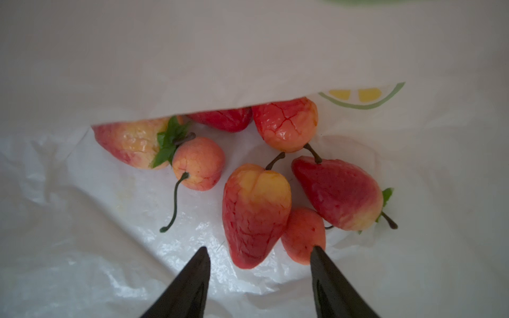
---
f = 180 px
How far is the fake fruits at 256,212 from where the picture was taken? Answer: Around 0.117 m.
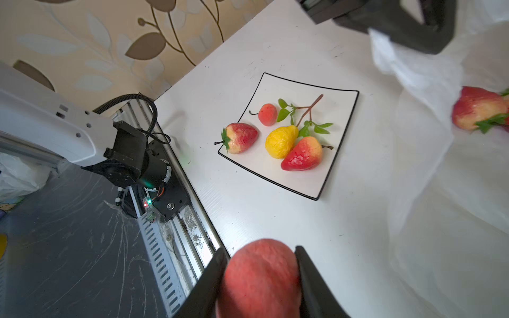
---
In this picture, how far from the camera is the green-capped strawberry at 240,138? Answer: Somewhere near 0.333 m.
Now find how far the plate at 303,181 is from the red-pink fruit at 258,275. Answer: They're about 0.259 m apart.
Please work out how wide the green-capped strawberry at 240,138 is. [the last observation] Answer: 0.070 m wide.
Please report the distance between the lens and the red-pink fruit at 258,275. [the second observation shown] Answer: Roughly 0.070 m from the viewpoint.
